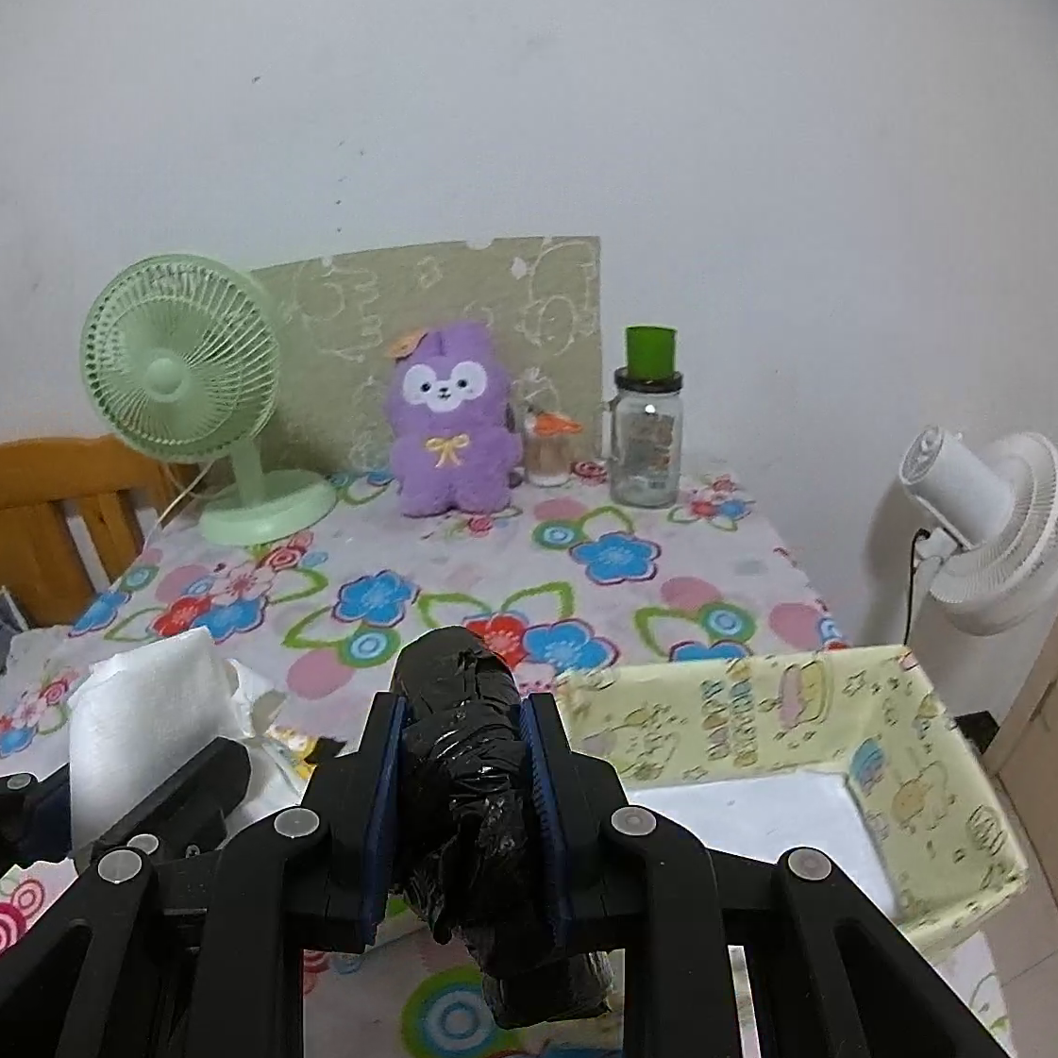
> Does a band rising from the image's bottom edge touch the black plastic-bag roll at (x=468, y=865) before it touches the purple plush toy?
yes
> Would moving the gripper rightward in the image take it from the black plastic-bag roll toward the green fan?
no
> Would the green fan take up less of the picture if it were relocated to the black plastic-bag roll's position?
no
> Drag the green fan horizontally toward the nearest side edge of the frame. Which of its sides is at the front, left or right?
left
